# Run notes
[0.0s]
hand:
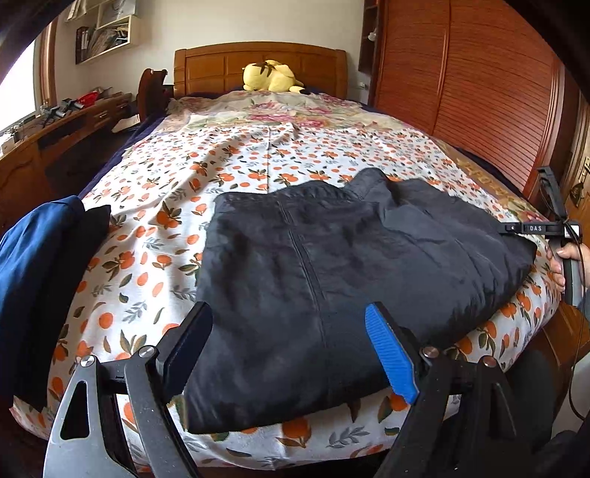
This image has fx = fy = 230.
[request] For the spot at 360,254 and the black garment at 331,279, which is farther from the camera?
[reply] It would be the spot at 360,254.
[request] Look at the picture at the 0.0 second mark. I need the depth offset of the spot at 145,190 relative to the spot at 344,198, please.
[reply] Around 5.5 cm deeper.
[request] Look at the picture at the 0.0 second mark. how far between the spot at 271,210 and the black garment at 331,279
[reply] Best guess: 13.5 cm.
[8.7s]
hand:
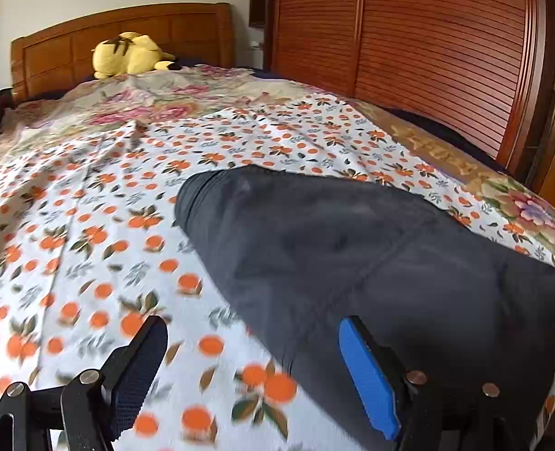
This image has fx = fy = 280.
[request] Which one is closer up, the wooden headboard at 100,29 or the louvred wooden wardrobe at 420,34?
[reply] The louvred wooden wardrobe is closer to the camera.
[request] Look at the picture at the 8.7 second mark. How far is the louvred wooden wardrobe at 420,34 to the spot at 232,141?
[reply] ~75.4 cm
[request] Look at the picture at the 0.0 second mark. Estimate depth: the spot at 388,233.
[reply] I'd estimate 27.0 cm.
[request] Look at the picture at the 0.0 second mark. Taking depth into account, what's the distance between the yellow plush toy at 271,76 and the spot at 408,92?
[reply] That's roughly 94.0 cm.
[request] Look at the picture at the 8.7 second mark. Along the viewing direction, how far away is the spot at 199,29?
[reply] About 142.0 cm.
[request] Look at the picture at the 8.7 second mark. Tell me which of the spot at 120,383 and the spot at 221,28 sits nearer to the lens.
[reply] That would be the spot at 120,383.
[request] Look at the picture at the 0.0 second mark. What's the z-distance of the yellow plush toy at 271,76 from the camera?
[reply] I'd say 132.9 cm.
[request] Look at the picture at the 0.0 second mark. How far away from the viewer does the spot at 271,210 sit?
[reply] The spot at 271,210 sits about 29.1 cm away.
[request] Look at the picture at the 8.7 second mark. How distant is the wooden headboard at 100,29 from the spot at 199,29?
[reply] Just about 62.0 cm.
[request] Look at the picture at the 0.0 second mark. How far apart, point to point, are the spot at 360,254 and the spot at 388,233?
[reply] approx 6.7 cm
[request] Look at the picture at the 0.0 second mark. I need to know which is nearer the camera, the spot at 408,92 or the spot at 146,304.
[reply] That's the spot at 146,304.
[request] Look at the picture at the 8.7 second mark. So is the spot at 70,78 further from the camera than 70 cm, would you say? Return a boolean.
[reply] True
